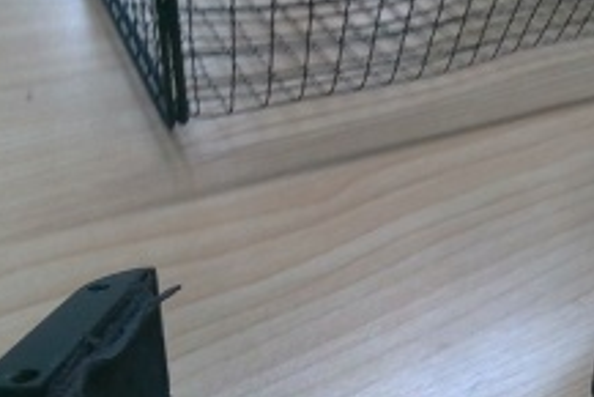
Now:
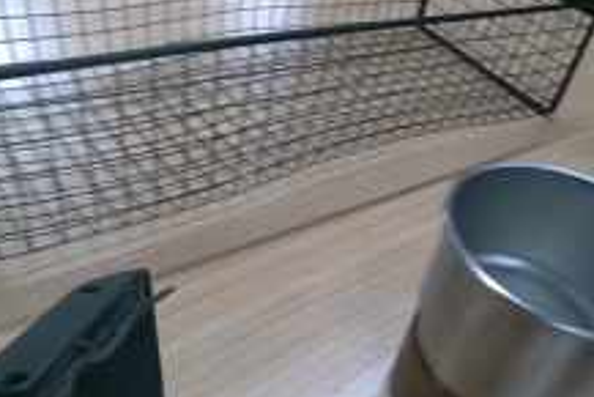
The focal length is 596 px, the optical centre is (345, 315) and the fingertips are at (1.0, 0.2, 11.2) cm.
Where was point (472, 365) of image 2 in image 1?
out of view
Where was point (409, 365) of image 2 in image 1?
out of view
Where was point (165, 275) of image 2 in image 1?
[368, 154]
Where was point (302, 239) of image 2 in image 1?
[521, 130]
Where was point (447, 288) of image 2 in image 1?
out of view
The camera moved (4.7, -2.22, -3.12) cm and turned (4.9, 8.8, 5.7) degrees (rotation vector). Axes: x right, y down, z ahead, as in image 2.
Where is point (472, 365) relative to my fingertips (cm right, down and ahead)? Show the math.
Same point in image 1: out of view, so can't triangulate
Estimated depth ≈ 17.8 cm
Right of the camera = (x − centre x) × depth / focal length = (472 − 345) × 17.8 / 596 = 3.8 cm
Down from the camera = (y − centre y) × depth / focal length = (365 − 315) × 17.8 / 596 = 1.5 cm
Offset = (right, down, depth) − fingertips = (3.8, 1.5, 17.8) − (1.0, 0.2, 11.2) = (2.8, 1.3, 6.6) cm
Is that point where the fingertips would close? no
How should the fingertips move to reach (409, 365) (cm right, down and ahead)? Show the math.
Same point in image 1: out of view, so can't triangulate
Estimated depth ≈ 21.0 cm
Right of the camera = (x − centre x) × depth / focal length = (409 − 345) × 21.0 / 596 = 2.3 cm
Down from the camera = (y − centre y) × depth / focal length = (365 − 315) × 21.0 / 596 = 1.8 cm
Offset = (right, down, depth) − fingertips = (2.3, 1.8, 21.0) − (1.0, 0.2, 11.2) = (1.3, 1.6, 9.8) cm
Is that point where the fingertips would close? no
